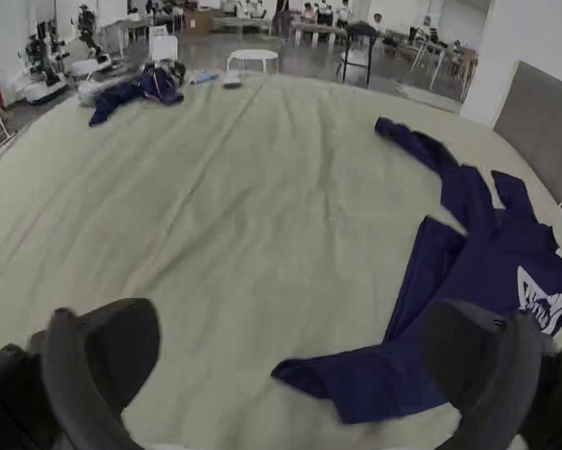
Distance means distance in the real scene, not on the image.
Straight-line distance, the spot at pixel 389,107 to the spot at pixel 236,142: 59 centimeters.
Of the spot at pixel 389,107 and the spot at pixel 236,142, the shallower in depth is the spot at pixel 236,142.
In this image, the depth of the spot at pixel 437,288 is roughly 28 centimeters.
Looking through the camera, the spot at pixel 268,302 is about 28 centimeters away.
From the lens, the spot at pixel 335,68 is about 307 centimeters away.
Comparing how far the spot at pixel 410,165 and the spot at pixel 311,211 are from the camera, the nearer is the spot at pixel 311,211.
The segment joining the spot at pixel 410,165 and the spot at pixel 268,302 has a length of 43 centimeters.
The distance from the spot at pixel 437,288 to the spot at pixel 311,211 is 22 centimeters.
